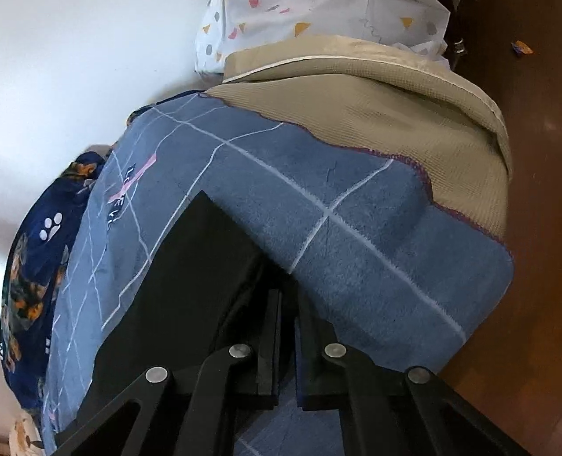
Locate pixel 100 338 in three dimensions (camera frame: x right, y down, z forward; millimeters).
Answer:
(-211, 128, 244)

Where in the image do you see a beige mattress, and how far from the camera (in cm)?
(401, 104), 24.3 cm

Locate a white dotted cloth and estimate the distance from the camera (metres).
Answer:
(313,3), 0.320 metres

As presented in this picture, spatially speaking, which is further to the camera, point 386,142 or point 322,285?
point 386,142

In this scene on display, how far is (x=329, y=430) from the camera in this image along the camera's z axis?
0.100m

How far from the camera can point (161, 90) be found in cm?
59.6

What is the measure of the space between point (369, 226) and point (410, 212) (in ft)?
0.078

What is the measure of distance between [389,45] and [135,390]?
42.3 cm

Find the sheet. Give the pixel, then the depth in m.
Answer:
[378, 244], 0.116 m

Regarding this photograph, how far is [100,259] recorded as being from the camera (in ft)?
1.011

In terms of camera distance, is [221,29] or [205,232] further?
[221,29]

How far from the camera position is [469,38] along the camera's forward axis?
1.774 feet

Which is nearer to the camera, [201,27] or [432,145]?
[432,145]

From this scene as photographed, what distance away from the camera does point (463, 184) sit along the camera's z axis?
18.6cm

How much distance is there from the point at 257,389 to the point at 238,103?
319 mm

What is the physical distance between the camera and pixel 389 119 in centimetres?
23.3

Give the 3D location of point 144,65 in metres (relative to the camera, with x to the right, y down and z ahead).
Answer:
(-0.354, -0.414, 0.535)

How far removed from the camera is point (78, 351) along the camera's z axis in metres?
0.291

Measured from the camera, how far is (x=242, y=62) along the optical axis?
0.400 meters

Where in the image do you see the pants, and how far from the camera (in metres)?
(199,262), 0.148 metres

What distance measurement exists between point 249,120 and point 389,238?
0.180 m
